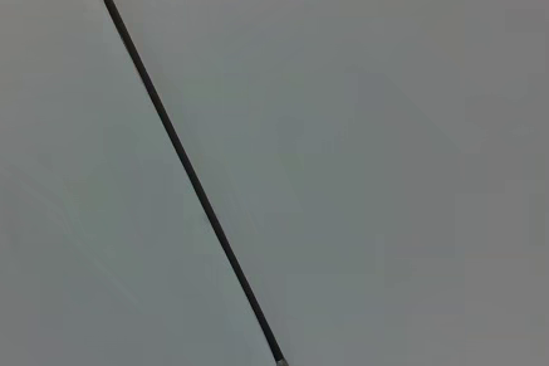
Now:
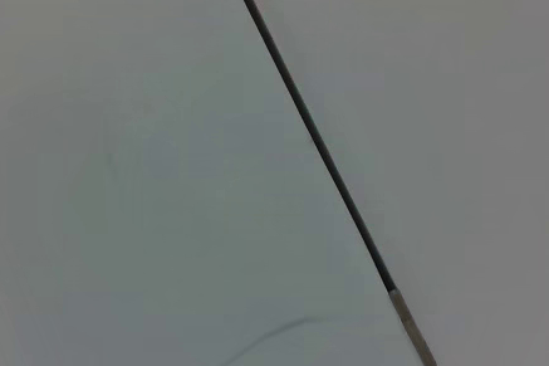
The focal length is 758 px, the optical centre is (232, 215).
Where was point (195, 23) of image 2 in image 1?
[98, 105]
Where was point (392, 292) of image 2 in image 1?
[280, 362]
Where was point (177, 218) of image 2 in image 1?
[78, 289]
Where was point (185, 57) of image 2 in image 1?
[88, 136]
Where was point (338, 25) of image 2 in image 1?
[232, 112]
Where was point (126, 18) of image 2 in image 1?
[31, 98]
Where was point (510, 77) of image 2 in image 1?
[388, 165]
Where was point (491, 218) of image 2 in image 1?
[371, 294]
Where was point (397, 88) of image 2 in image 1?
[286, 172]
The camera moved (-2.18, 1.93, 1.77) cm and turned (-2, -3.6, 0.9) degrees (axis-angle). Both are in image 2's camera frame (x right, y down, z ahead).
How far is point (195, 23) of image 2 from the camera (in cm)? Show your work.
Same point in image 1: (98, 105)
Lens distortion: small
Without the rotation = (98, 105) rotated by (2, 3.6, -0.9) degrees = (144, 81)
Parallax in y = 81 - 23 = 58 px
Pixels from centre = 81 - 215 = -134 px
Depth = (focal length × move down - pixels from centre × move ahead) / parallax = (758 × 1.93 - (-134) × 1.77) / 58 = (1462.94 - (-237.18)) / 58 = 1700.12 / 58 = 29.3 cm
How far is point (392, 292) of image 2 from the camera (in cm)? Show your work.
Same point in image 1: (280, 362)
Lens distortion: small
Without the rotation = (280, 362) rotated by (2, 3.6, -0.9) degrees = (330, 334)
Parallax in x = 330 - 392 = -62 px
Pixels from centre = 330 - 232 = 98 px
Depth = (focal length × move right - pixels from centre × move ahead) / parallax = (758 × (-2.18) - 98 × 1.77) / (-62) = (-1652.44 - 173.46) / (-62) = -1825.9 / (-62) = 29.5 cm
